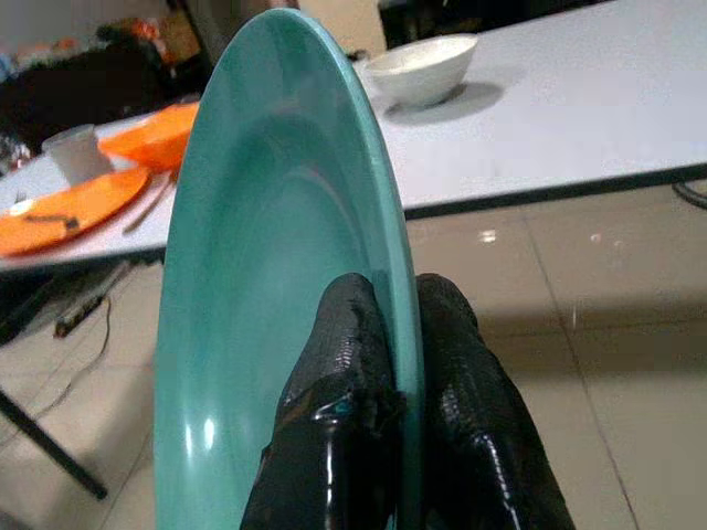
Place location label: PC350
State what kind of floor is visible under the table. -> The floor is covered in shiny beige tiles.
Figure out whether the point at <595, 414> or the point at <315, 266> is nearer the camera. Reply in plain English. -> Of the point at <315, 266> and the point at <595, 414>, nearest the camera position is the point at <315, 266>.
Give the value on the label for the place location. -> The place location label is PC350.
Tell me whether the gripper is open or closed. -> The gripper is closed on the rim of a plate.
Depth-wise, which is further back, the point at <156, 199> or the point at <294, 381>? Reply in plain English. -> Looking at the point at <156, 199> and the point at <294, 381>, the one further back is the point at <156, 199>.
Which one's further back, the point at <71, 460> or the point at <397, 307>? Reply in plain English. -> Out of the point at <71, 460> and the point at <397, 307>, the one further from the camera is the point at <71, 460>.
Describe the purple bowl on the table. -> The bowl on the table is white, not purple.
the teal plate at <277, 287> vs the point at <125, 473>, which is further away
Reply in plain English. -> Of the two, the teal plate at <277, 287> and the point at <125, 473>, the farther is the point at <125, 473>.
